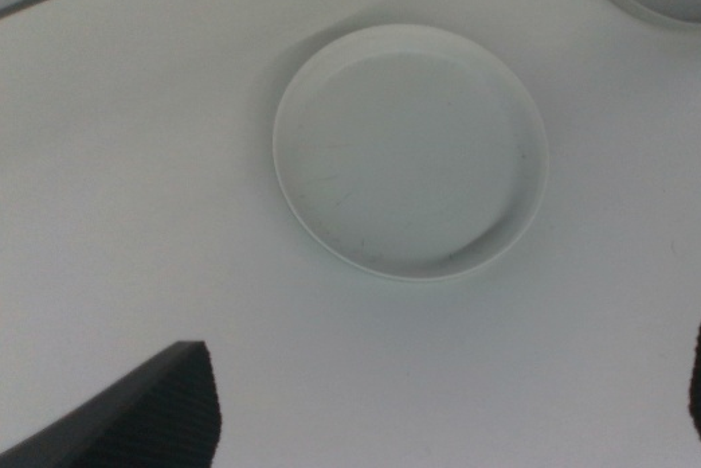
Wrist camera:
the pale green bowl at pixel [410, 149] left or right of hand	Left.
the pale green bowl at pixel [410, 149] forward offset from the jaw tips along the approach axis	31 cm.
